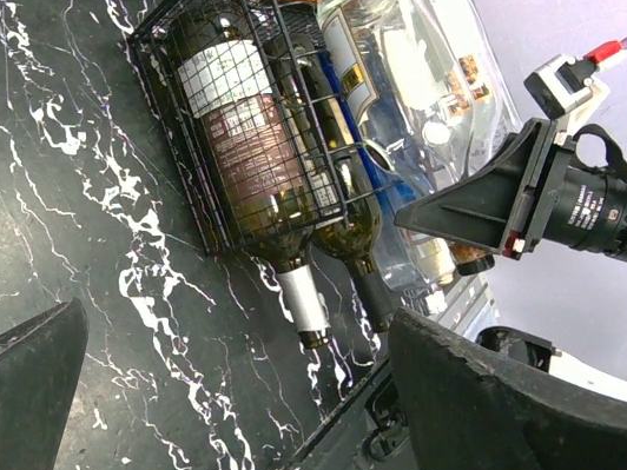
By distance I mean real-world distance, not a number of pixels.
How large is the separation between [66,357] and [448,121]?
0.355 m

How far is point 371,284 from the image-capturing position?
0.499 metres

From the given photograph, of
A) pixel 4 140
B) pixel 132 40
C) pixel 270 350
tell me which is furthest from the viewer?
pixel 270 350

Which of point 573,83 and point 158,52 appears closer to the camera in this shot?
point 573,83

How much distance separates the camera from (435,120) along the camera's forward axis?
0.411 meters

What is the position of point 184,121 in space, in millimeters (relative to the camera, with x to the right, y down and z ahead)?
(-105, -92, 407)

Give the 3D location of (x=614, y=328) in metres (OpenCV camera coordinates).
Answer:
(0.423, 0.133, 0.782)

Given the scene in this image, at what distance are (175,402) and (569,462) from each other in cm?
34.5

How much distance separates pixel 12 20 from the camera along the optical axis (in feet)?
1.103

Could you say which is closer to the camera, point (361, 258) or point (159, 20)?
point (159, 20)

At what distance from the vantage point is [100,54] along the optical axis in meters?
0.389

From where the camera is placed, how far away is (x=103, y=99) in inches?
15.04

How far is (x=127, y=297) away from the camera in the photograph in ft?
1.179

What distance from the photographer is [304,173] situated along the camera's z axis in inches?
16.35

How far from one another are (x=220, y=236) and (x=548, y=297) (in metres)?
0.586

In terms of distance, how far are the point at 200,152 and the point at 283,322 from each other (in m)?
0.178

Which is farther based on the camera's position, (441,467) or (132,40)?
(132,40)

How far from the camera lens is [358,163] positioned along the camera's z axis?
0.493 meters

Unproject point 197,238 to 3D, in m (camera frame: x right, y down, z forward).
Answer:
(-0.099, 0.003, 0.424)

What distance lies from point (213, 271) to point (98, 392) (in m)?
0.142

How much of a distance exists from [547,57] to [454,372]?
70.8 centimetres

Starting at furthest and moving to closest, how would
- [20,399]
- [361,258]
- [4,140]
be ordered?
[361,258] > [4,140] > [20,399]

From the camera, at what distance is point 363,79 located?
0.406 metres
